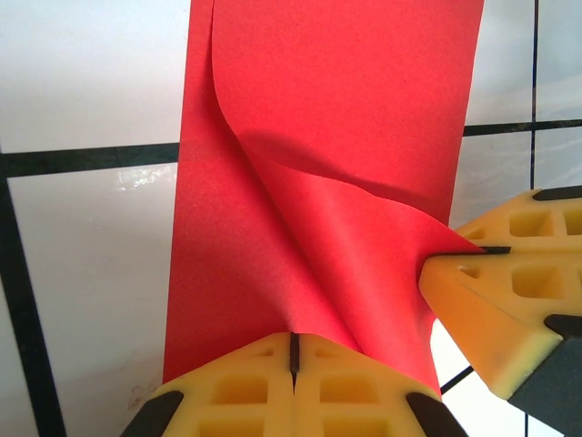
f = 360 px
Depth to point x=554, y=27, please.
170 mm

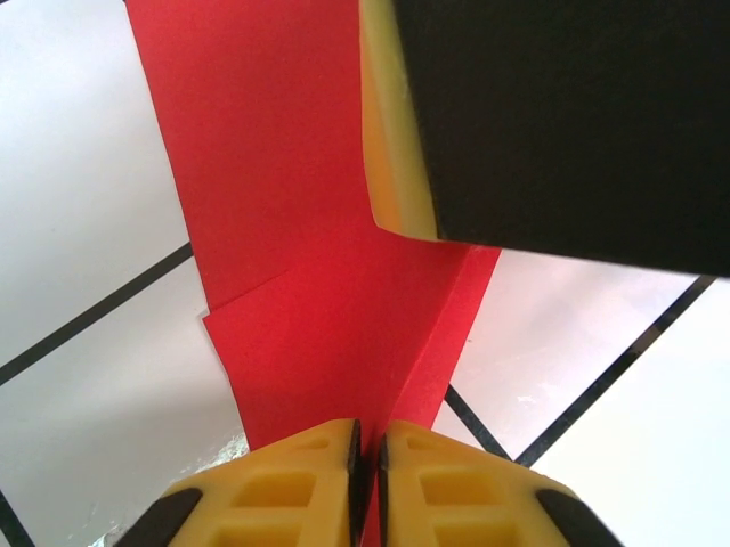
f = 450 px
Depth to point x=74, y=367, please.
113 mm

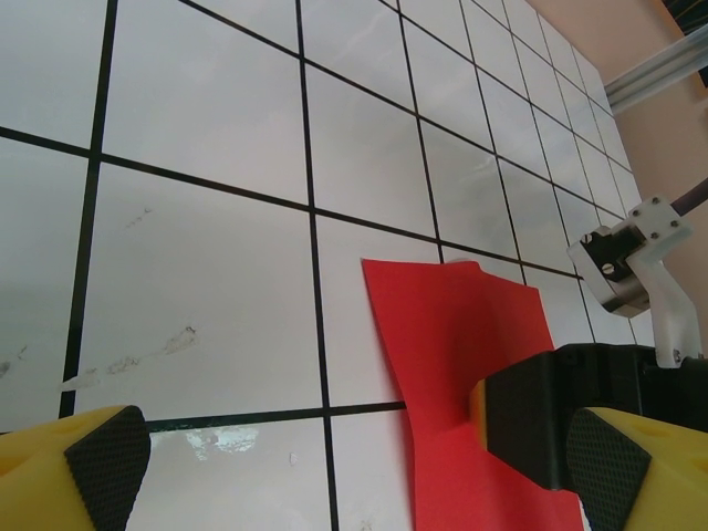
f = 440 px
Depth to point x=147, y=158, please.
179 mm

